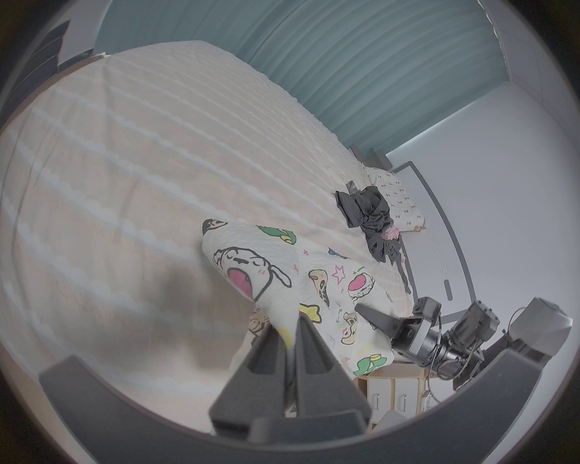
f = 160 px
**Tell me which of point [315, 133] and point [316, 105] is more distant from the lens. Answer in a sentence.**
Of point [315, 133] and point [316, 105], the camera is farther from point [316, 105].

**What's the depth of point [294, 210] in this frame in centimetres? Answer in a sentence.**
The estimated depth of point [294, 210] from the camera is 35.1cm.

**Which of point [214, 149] and point [307, 160] is the camera farther from? Answer in a sentence.**
Of point [214, 149] and point [307, 160], the camera is farther from point [307, 160].

**Need to know the nearer one: point [169, 352] or point [361, 121]. Answer in a sentence.**
Of point [169, 352] and point [361, 121], the shallower in depth is point [169, 352].

